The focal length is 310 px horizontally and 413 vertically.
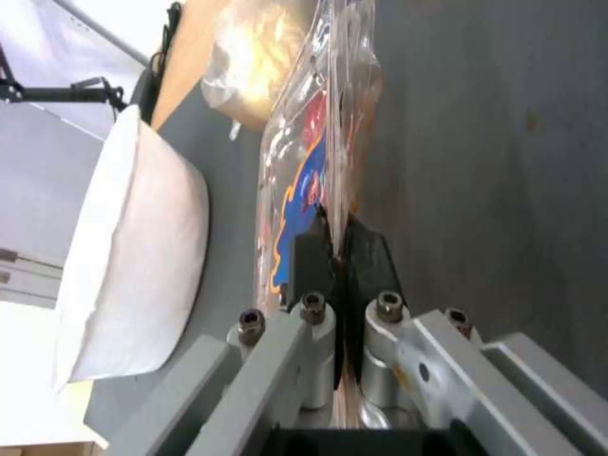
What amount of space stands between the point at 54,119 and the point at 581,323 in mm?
1358

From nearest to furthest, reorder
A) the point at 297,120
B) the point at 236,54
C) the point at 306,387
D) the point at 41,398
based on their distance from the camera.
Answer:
the point at 306,387 → the point at 297,120 → the point at 236,54 → the point at 41,398

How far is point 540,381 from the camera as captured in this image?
0.066 m

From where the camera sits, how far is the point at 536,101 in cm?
13.3

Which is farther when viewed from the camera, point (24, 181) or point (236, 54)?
point (24, 181)

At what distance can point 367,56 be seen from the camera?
137 millimetres

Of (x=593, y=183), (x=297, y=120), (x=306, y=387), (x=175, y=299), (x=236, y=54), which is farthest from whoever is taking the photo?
(x=175, y=299)

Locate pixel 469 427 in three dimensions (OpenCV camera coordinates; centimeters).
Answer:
(3.4, 3.1, 6.3)

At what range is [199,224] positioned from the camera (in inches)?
12.31

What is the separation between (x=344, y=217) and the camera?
0.410ft

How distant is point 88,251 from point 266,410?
16.99 inches

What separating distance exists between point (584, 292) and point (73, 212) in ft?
3.885

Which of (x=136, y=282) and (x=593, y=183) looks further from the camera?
(x=136, y=282)

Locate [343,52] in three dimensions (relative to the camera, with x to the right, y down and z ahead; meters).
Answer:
(0.016, -0.056, 0.133)

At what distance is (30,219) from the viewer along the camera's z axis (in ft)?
2.849

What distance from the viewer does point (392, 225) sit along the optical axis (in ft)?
0.555

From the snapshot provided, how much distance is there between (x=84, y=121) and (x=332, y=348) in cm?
127.0

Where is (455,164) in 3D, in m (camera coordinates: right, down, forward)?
(0.074, -0.023, 0.152)

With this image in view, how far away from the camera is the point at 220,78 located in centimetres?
26.3

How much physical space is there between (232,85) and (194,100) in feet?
0.824

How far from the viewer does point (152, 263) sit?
0.875ft

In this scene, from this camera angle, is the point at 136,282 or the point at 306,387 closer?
the point at 306,387

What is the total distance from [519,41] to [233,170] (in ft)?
0.801
